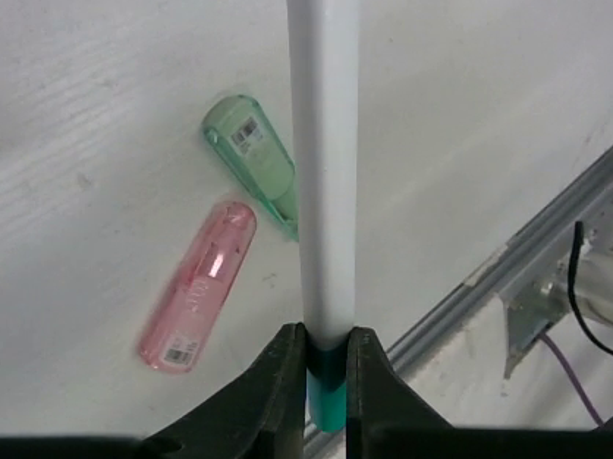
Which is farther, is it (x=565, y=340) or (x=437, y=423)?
(x=565, y=340)

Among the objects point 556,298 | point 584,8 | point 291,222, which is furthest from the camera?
point 556,298

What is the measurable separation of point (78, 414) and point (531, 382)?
47.5 cm

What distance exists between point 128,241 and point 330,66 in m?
0.165

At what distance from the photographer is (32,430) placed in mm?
244

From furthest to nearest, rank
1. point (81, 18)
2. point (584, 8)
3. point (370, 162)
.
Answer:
point (584, 8) → point (370, 162) → point (81, 18)

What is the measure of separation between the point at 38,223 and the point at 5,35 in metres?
0.065

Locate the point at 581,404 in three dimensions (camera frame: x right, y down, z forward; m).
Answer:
(0.367, 0.232, 0.722)

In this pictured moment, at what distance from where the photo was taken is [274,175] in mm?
273

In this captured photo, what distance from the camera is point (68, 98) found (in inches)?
8.42

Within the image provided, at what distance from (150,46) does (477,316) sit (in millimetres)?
329

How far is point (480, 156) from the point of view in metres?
0.393

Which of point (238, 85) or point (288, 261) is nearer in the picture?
point (238, 85)

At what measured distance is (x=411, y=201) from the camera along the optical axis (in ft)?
1.177

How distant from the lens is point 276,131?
0.277 m

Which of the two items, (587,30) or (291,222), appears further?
(587,30)

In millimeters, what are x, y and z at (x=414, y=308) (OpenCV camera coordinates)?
(77, 56, 401)

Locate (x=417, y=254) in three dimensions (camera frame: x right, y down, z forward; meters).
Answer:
(0.075, 0.017, 0.382)

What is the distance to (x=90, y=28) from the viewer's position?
212 millimetres

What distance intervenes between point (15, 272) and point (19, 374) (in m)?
0.045

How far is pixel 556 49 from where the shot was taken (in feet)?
1.351

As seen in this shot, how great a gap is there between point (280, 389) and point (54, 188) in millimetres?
158

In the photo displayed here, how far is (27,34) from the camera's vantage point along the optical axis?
200mm
